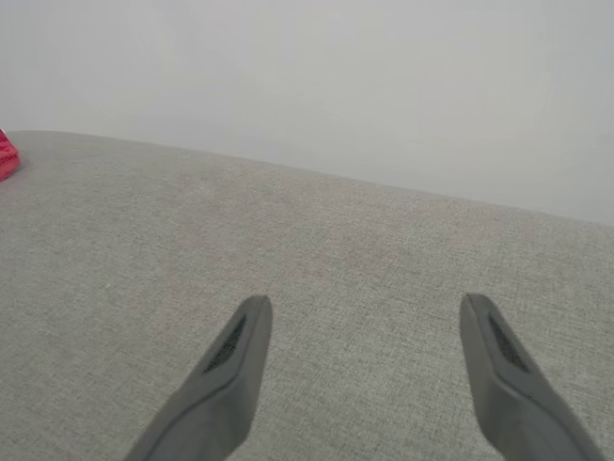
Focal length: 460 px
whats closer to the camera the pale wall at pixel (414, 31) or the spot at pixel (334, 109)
The pale wall at pixel (414, 31)
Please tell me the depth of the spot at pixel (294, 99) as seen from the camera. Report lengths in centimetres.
Roughly 52.9 centimetres
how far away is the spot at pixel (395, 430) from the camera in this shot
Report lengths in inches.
Roughly 7.0 inches
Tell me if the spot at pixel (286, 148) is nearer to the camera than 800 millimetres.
Yes
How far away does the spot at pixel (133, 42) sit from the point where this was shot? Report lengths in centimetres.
Roughly 60.0 centimetres
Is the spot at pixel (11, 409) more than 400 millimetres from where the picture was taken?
No
